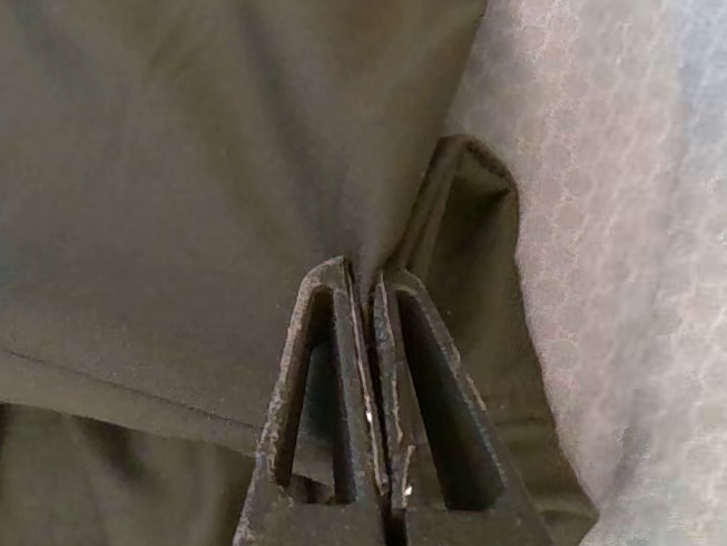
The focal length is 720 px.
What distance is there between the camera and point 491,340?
15.5 centimetres

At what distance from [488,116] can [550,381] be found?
6.6 cm

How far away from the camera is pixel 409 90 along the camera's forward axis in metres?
0.162

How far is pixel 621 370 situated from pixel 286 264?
0.261 ft

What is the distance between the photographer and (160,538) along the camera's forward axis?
16.4cm

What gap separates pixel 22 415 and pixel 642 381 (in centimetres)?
15.6

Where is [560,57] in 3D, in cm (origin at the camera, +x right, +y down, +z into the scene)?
(4.7, -5.2, 18.0)

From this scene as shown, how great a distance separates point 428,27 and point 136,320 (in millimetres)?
99

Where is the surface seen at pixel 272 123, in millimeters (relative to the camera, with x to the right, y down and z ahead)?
(-23, -36, 173)

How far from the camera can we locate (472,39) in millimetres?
174

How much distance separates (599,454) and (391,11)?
114mm

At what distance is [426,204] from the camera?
15.4 cm

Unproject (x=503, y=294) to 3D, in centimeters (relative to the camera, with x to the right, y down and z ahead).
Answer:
(3.0, 0.5, 15.9)

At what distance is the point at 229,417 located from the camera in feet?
0.510

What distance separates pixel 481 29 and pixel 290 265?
78 millimetres

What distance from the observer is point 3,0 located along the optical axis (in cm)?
20.3

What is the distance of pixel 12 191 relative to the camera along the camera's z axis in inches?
7.31

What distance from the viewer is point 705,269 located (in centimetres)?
16.6
